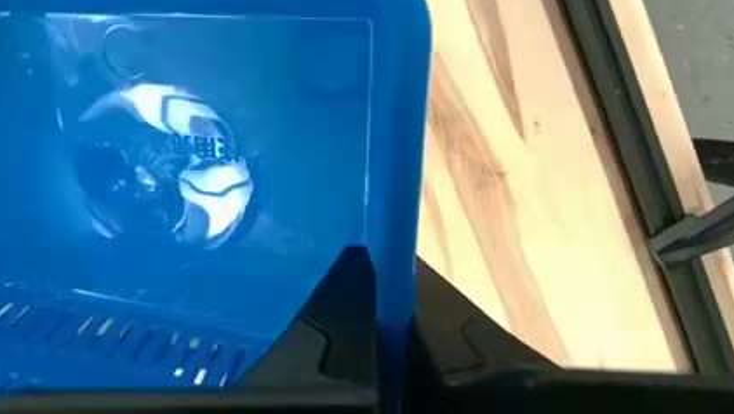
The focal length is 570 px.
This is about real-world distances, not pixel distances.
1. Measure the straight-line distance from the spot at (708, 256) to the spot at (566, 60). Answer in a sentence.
From the spot at (708, 256) to the spot at (566, 60) it is 0.138 m.
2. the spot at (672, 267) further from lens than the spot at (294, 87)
Yes
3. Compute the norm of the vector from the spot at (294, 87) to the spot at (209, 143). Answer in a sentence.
Going straight from the spot at (294, 87) to the spot at (209, 143) covers 0.035 m.
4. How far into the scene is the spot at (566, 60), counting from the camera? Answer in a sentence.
Along the camera's viewing axis, the spot at (566, 60) is 0.348 m out.
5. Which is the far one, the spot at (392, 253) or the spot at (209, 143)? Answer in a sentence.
Of the two, the spot at (392, 253) and the spot at (209, 143), the farther is the spot at (209, 143).
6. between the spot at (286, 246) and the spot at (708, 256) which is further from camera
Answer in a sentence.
Between the spot at (286, 246) and the spot at (708, 256), the greater distance from the camera belongs to the spot at (708, 256).
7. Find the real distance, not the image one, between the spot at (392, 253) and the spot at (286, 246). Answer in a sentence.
distance from the spot at (392, 253) to the spot at (286, 246) is roughly 0.111 m
